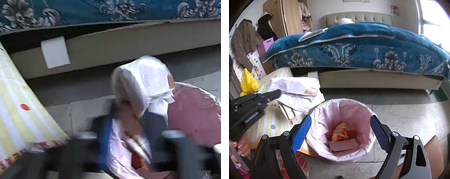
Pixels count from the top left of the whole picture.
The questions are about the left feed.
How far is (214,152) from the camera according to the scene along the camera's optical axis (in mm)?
68

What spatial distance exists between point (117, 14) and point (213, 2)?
13.83 inches

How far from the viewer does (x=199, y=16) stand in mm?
490

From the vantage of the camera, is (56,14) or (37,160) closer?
(37,160)

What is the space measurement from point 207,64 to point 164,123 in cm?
83.3

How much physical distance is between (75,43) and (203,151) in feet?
1.695

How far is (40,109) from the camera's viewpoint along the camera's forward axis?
0.239 metres

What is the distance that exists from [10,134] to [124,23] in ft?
1.509

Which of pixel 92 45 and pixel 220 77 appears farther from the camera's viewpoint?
pixel 220 77

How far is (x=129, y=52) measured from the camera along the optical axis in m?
0.611

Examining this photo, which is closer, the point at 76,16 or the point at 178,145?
the point at 178,145

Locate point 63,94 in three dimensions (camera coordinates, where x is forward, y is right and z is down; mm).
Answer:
(728, -212, 23)

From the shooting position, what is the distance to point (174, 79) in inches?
28.71

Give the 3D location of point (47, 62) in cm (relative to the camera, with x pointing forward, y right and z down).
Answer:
(53.7, -21.7, -8.5)

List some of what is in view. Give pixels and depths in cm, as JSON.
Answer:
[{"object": "white sheet", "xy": [55, 53], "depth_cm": 52.2}]

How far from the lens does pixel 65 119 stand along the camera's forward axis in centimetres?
64.8

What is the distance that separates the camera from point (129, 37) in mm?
553

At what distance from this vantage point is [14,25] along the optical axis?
16.30 inches
